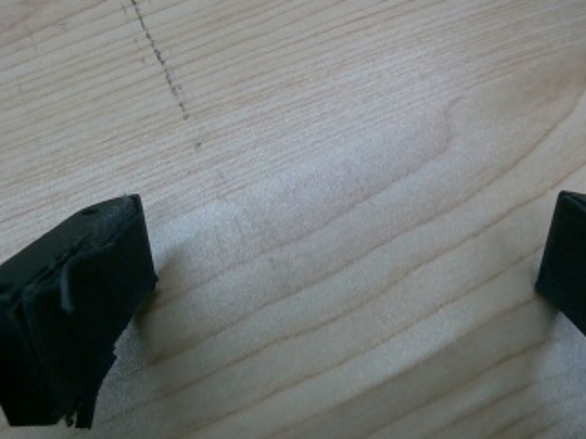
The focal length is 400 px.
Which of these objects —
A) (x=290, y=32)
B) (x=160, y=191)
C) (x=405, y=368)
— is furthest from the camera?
(x=290, y=32)

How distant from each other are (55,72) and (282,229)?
9.2 cm

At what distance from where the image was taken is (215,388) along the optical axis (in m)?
0.09

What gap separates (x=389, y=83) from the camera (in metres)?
0.12

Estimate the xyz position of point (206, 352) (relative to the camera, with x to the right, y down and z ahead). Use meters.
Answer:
(-0.020, 0.031, 0.095)

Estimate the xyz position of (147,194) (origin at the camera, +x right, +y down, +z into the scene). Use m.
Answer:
(-0.040, -0.007, 0.112)

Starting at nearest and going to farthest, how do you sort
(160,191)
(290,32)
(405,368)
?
(405,368), (160,191), (290,32)

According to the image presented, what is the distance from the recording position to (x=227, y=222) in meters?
0.11

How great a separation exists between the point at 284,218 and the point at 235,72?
0.174ft

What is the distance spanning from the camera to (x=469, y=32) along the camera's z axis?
0.421 ft

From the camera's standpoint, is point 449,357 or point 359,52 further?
point 359,52

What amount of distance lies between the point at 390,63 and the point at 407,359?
0.294ft

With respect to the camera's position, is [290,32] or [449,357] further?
[290,32]

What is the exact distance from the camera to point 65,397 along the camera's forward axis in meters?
0.06

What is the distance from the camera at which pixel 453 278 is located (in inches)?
3.84

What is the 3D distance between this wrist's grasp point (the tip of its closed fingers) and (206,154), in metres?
0.04

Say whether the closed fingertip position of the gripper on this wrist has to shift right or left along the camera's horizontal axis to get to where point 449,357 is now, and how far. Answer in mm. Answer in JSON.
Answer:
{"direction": "right", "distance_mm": 25}

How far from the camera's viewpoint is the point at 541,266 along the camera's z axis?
0.09 m

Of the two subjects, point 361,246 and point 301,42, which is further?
point 301,42

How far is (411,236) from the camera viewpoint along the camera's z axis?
0.336 feet

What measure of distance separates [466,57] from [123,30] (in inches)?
4.48

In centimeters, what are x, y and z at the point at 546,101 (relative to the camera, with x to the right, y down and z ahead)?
(7.8, -3.6, 11.6)

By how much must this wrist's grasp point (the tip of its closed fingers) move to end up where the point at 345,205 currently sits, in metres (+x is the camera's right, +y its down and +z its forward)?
(0.002, 0.001, 0.000)

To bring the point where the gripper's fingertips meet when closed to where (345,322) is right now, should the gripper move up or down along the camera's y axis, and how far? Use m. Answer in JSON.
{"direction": "down", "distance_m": 0.030}

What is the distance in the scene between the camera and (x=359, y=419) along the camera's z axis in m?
0.09

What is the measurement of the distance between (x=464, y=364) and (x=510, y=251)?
32mm

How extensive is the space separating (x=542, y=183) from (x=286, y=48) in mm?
88
